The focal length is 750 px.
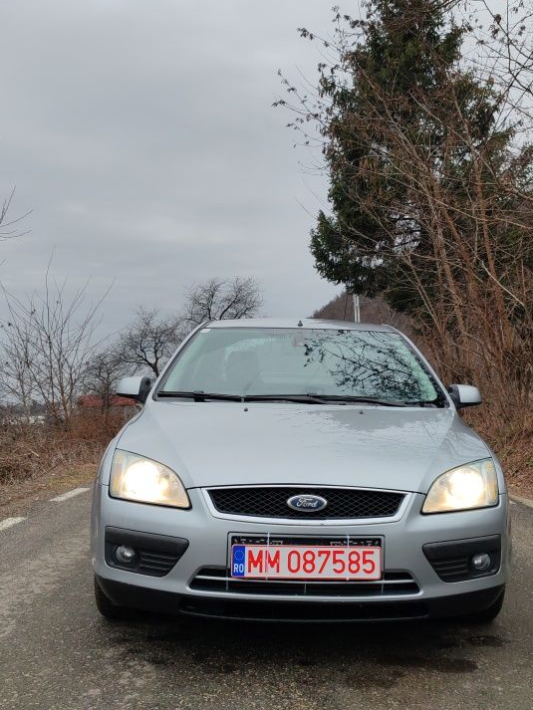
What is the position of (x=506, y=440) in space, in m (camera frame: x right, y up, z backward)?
(3.73, -1.33, -11.45)

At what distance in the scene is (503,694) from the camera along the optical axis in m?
2.51

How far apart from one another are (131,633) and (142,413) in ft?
3.16

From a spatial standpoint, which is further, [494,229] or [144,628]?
[494,229]

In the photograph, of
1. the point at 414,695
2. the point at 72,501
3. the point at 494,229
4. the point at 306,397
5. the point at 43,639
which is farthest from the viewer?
the point at 494,229

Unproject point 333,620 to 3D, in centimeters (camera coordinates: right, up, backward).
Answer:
(23, -91, -256)

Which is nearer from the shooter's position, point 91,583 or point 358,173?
point 91,583

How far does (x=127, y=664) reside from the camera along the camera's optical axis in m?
2.78

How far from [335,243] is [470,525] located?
2166 cm

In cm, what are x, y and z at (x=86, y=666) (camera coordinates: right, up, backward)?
(-66, -114, -276)

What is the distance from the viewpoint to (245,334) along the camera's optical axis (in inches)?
173

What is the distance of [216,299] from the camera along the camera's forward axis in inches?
2278

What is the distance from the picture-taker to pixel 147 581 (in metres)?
2.67

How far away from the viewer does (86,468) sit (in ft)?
34.9

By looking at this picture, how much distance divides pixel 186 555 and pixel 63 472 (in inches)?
318

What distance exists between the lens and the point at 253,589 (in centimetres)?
256

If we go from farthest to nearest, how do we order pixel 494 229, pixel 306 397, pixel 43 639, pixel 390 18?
pixel 494 229
pixel 390 18
pixel 306 397
pixel 43 639

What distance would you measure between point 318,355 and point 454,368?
31.8ft

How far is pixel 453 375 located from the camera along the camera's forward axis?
13.4 meters

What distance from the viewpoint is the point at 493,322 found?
1202 centimetres

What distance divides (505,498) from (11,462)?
7968 mm

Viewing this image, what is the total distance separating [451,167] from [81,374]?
8.78 m

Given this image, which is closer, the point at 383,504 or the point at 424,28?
the point at 383,504
